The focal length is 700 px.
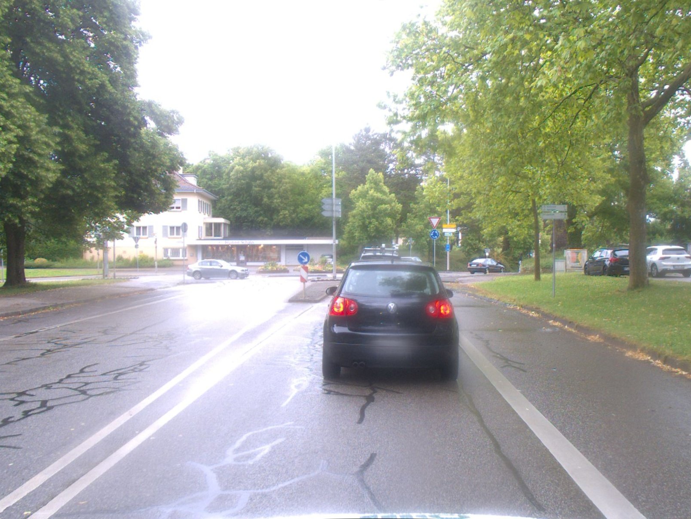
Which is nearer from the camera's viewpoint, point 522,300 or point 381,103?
point 381,103

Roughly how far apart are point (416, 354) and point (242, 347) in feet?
15.6

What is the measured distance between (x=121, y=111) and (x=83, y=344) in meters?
19.1

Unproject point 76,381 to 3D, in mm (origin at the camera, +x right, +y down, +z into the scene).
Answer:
(-3396, 1467, 9011)

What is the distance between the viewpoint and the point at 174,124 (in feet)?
102

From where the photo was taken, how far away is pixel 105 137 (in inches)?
1242

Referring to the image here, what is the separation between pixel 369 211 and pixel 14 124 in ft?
187

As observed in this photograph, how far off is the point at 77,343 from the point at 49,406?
20.5 ft

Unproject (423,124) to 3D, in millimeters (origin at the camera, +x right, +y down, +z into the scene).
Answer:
(2132, -3528, 19098)

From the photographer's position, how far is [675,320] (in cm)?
1456

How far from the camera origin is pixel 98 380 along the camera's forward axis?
9.00 m

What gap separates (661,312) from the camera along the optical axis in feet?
51.3

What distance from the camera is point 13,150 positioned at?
21.8 meters

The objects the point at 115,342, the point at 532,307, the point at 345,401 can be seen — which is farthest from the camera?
the point at 532,307

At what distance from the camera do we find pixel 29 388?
860 centimetres

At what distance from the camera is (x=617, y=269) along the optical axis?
3199 cm

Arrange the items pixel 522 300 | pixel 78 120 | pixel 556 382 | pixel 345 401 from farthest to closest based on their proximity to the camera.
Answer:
pixel 78 120
pixel 522 300
pixel 556 382
pixel 345 401

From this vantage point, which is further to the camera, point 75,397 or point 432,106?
point 432,106

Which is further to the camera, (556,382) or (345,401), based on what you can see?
(556,382)

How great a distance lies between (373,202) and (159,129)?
4865 centimetres

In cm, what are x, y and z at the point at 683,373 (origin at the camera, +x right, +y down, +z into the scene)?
(487, 156, 986)

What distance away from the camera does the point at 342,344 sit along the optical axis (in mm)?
8222

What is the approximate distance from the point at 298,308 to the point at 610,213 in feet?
120
